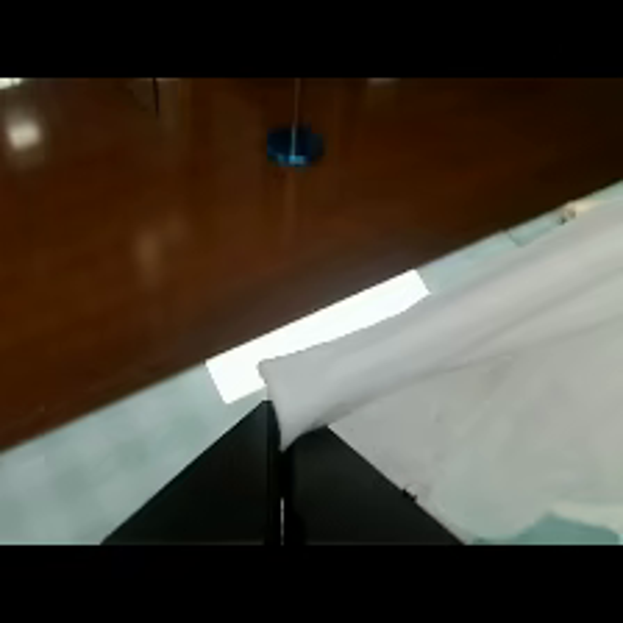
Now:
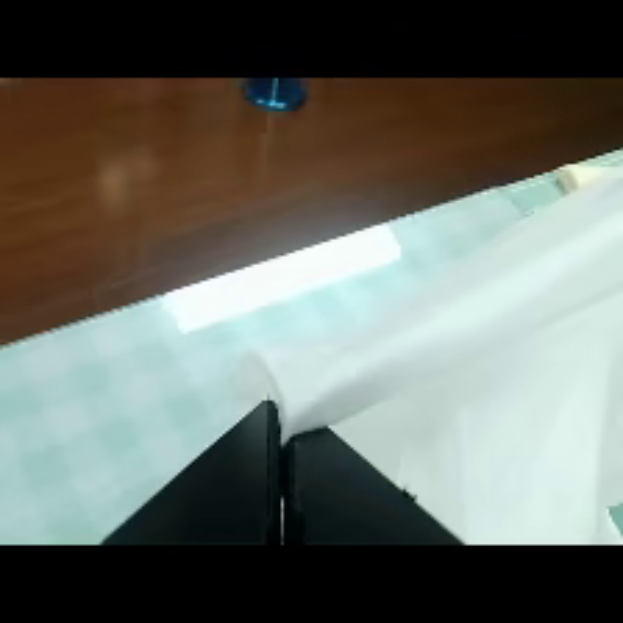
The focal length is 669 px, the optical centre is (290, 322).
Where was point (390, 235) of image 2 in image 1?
[405, 284]
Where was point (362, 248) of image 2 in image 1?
[379, 300]
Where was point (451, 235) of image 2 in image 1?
[464, 278]
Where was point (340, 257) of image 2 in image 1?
[359, 310]
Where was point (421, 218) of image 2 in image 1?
[433, 265]
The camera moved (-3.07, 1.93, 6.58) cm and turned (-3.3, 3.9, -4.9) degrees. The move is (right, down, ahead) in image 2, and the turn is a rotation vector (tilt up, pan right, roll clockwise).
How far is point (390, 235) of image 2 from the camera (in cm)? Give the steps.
Match in image 1: (405, 284)
Lens distortion: small
With the camera's turn undone = (405, 284) rotated by (3.3, -3.9, 4.9) degrees = (363, 254)
Parallax in x = 363 - 390 = -27 px
Pixels from centre = 363 - 290 = 73 px
Depth = (focal length × move right - pixels from centre × move ahead) / parallax = (669 × (-3.07) - 73 × 6.58) / (-27) = (-2053.83 - 480.34) / (-27) = -2534.17 / (-27) = 93.9 cm
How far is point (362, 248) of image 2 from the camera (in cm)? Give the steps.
Match in image 1: (379, 300)
Lens distortion: small
With the camera's turn undone = (379, 300) rotated by (3.3, -3.9, 4.9) degrees = (336, 267)
Parallax in x = 336 - 362 = -26 px
Pixels from centre = 336 - 290 = 46 px
Depth = (focal length × move right - pixels from centre × move ahead) / parallax = (669 × (-3.07) - 46 × 6.58) / (-26) = (-2053.83 - 302.68) / (-26) = -2356.51 / (-26) = 90.6 cm
